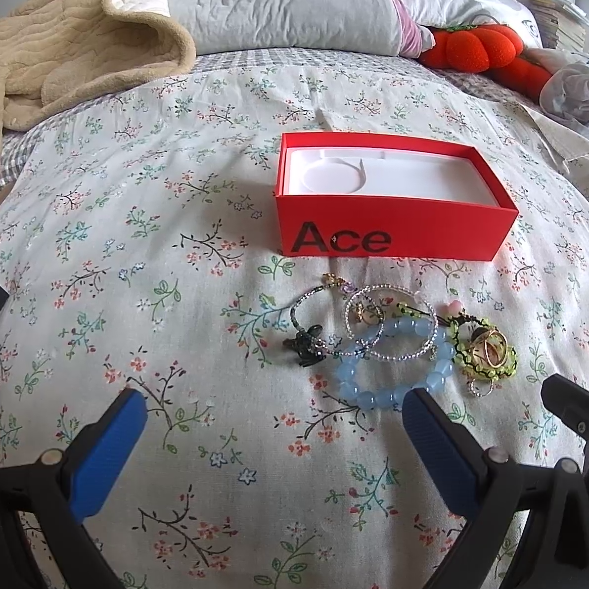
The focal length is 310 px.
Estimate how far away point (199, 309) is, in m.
0.208
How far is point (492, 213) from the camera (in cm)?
16.3
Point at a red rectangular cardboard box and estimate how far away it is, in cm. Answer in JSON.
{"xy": [338, 205], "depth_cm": 18.1}
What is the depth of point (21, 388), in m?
0.170
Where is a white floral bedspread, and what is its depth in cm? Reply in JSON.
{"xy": [132, 243], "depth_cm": 24.2}
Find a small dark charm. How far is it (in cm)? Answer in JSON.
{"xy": [305, 343], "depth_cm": 17.3}
